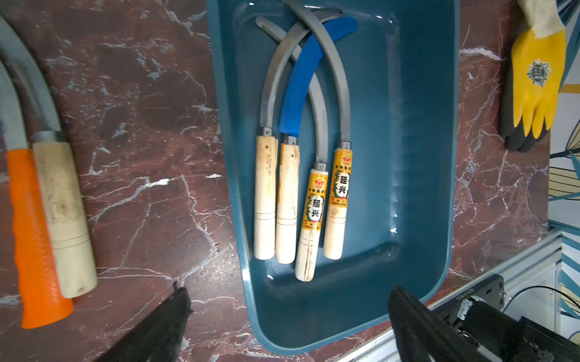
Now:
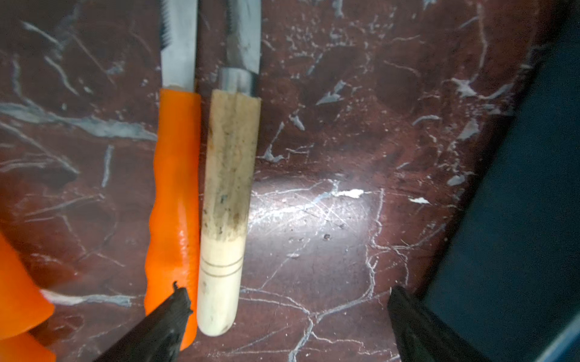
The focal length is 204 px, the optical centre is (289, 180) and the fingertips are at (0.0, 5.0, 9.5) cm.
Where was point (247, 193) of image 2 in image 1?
[69, 192]
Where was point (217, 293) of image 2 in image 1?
[64, 261]
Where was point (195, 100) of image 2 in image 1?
[29, 152]
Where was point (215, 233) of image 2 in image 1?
[50, 219]
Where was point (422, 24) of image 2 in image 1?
[157, 86]
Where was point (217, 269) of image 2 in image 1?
[59, 243]
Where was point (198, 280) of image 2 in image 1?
[53, 258]
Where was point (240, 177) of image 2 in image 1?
[58, 183]
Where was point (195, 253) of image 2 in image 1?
[47, 240]
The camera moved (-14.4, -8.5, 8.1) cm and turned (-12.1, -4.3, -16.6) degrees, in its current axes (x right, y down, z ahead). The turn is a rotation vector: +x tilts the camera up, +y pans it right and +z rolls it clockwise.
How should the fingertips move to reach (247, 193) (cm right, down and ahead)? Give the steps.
Same point in image 1: (69, 192)
Lens distortion: small
Without the rotation = (69, 192) rotated by (12.1, 4.3, 16.6) degrees = (103, 90)
Parallax in x = 103 - 247 = -144 px
Pixels from centre = 103 - 289 = -186 px
Depth = (focal length · move right - pixels from centre · move ahead) / parallax = (204 · (-14.4) - (-186) · 8.1) / (-144) = (-2937.6 - (-1506.6)) / (-144) = -1431 / (-144) = 9.9 cm
Right of the camera = (x - centre x) · depth / focal length = (247 - 289) · 9.9 / 204 = -2.0 cm
Down from the camera = (y - centre y) · depth / focal length = (193 - 180) · 9.9 / 204 = 0.6 cm
From the fingertips = (right, down, depth) - fingertips = (-2.0, 0.6, 9.9) - (0.0, 5.0, 9.5) = (-2.0, -4.4, 0.4) cm
Would closing now pinch that exact spot? no
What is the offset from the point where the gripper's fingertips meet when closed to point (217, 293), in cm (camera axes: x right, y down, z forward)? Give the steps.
Same point in image 1: (64, 261)
Lens distortion: small
Without the rotation = (64, 261) rotated by (12.1, 4.3, 16.6) degrees = (94, 153)
Parallax in y = 153 - 293 = -140 px
Pixels from centre = 153 - 180 = -27 px
Depth = (focal length · move down - pixels from centre · move ahead) / parallax = (204 · (-8.5) - (-27) · 8.1) / (-140) = (-1734 - (-218.7)) / (-140) = -1515.3 / (-140) = 10.8 cm
Right of the camera ≈ -3.8 cm
Down from the camera ≈ 5.6 cm
From the fingertips = (right, down, depth) - fingertips = (-3.8, 5.6, 10.8) - (0.0, 5.0, 9.5) = (-3.8, 0.6, 1.3) cm
Would closing now pinch that exact spot? maybe
